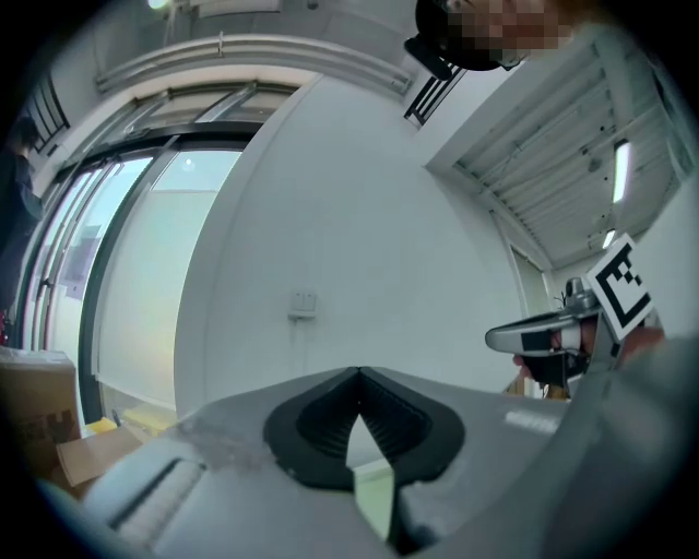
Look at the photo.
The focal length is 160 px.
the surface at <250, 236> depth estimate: 48.7cm
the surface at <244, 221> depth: 49.0cm
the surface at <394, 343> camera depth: 56.8cm
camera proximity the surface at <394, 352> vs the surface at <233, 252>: the surface at <233, 252>
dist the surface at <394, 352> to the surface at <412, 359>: 8.6cm
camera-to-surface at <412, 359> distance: 57.0cm
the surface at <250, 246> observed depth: 47.9cm
